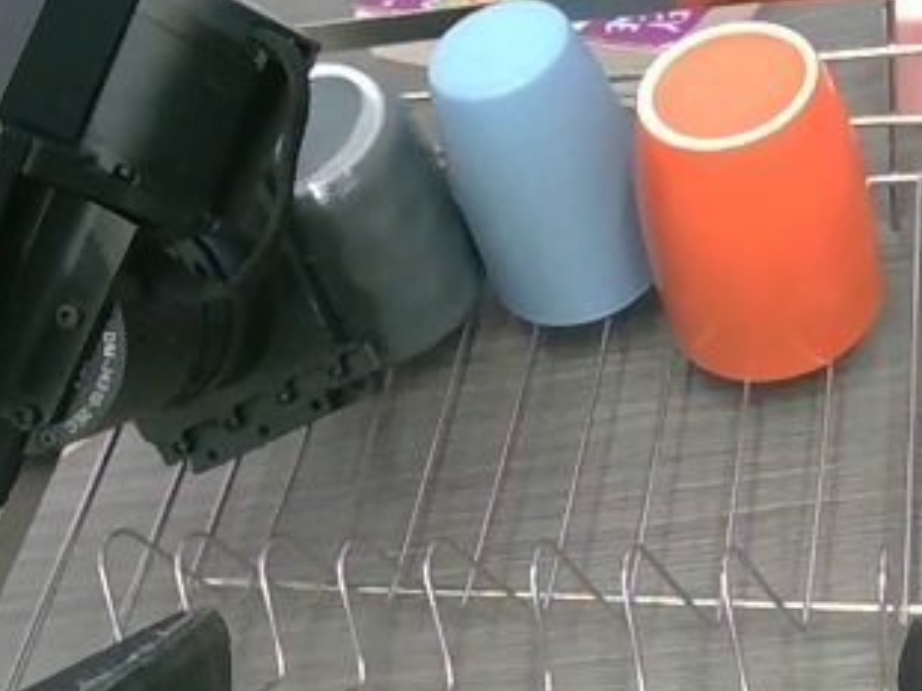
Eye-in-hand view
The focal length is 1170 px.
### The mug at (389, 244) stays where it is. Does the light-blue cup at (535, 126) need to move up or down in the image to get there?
down

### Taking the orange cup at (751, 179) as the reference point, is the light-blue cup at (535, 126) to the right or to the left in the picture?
left

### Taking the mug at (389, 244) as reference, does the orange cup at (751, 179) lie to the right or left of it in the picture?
right

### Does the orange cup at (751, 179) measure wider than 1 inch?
yes

